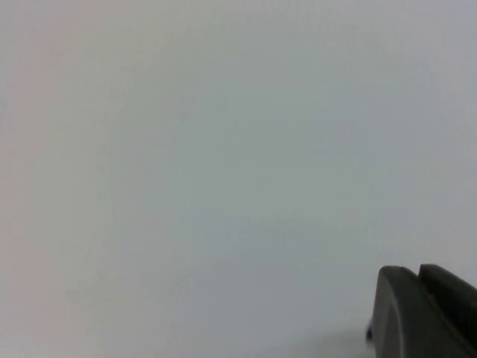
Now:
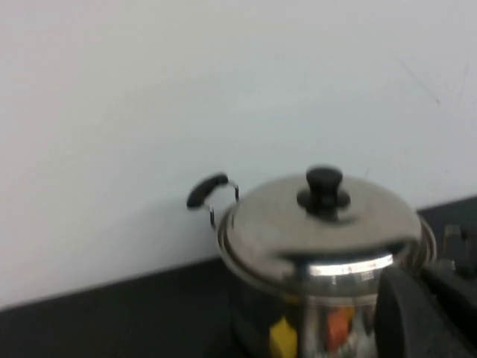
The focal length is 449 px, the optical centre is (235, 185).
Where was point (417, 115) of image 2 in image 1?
out of view
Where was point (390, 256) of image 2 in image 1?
out of view
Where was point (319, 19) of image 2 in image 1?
out of view
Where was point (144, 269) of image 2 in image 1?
out of view
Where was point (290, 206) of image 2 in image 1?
out of view
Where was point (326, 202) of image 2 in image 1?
out of view
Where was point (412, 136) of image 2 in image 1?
out of view
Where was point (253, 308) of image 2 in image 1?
out of view
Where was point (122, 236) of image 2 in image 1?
out of view
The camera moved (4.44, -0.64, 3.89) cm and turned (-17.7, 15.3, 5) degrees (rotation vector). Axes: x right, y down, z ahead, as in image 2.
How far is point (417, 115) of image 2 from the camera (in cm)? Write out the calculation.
Match in image 1: out of view, so can't triangulate
Estimated depth ≈ 67.6 cm
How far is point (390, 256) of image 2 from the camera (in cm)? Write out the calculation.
Match in image 1: out of view, so can't triangulate
Estimated depth ≈ 44.2 cm
